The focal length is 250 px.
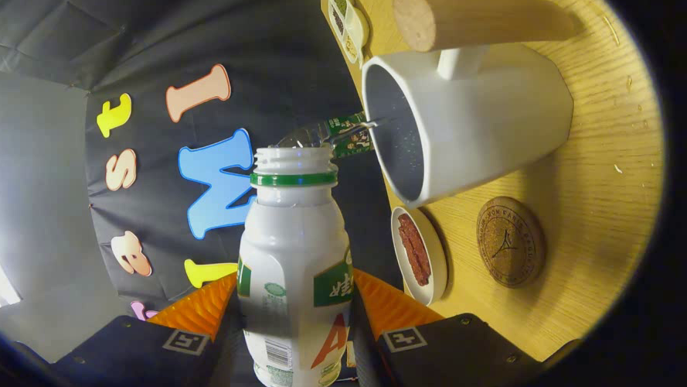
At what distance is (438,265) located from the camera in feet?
0.992

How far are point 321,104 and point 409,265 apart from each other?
0.565 meters

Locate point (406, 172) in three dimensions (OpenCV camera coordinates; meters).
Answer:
(0.033, -0.012, 0.129)

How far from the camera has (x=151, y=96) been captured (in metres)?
0.686

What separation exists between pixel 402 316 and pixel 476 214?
162 mm

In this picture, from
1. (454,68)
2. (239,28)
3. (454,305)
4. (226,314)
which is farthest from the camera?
(239,28)

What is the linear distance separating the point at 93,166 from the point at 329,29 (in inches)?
47.18

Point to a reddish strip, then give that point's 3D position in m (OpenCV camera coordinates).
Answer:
[418, 255], at (0.114, 0.107, 0.358)

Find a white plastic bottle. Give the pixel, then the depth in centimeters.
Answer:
(294, 268), 9.7 centimeters

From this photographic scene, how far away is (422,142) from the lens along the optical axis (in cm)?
8.2

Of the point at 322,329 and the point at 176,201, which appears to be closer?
the point at 322,329

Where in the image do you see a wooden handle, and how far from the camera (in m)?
(477,17), 0.041 m

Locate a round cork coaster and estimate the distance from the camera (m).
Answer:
(510,241), 0.164 m

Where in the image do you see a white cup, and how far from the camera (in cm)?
(466,118), 8.0 cm

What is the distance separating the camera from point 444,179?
0.295 ft

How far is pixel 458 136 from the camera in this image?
0.270 ft

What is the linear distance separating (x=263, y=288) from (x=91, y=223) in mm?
1291

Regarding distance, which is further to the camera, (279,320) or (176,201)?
(176,201)

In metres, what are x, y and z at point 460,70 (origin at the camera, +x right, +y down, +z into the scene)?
(0.043, -0.047, 0.072)

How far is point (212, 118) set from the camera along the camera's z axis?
2.314ft

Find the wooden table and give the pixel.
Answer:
(601, 137)

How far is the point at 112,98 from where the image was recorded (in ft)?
2.201

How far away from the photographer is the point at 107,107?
67.9cm
